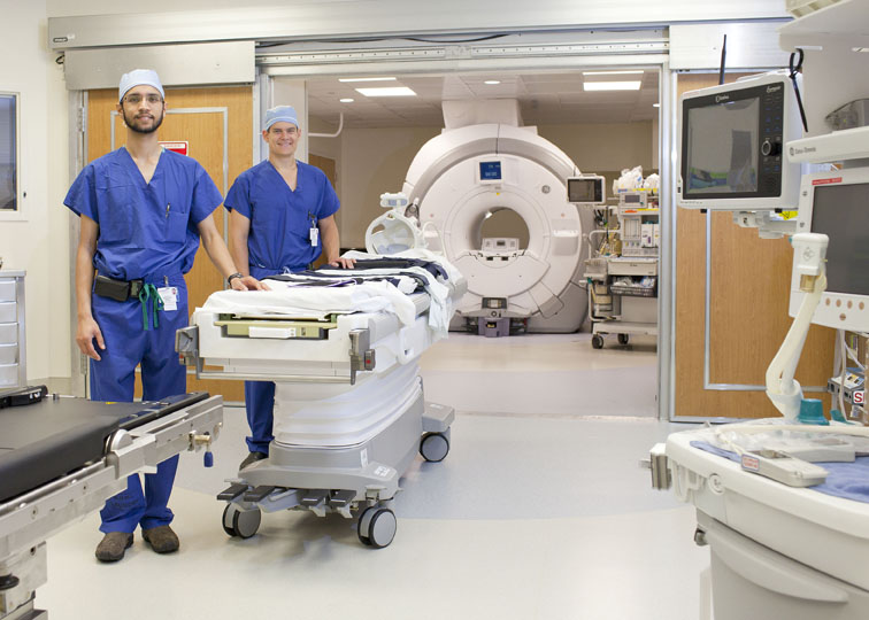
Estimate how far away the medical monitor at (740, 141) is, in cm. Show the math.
Edges: (741, 78), (740, 211)
Physical span ≈ 28.3 cm
Span in pixels = sqrt((741 - 740)^2 + (211 - 78)^2) = 133 px
Focal length ≈ 870 px
Depth = focal length * physical span / span in pixels = 870 * 28.3 / 133 = 185.1 cm
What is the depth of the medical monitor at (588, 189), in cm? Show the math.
Edges: (566, 189), (605, 189)
Physical span ≈ 35.5 cm
Span in pixels = 605 - 566 = 39 px
Depth = focal length * physical span / span in pixels = 870 * 35.5 / 39 = 791.9 cm
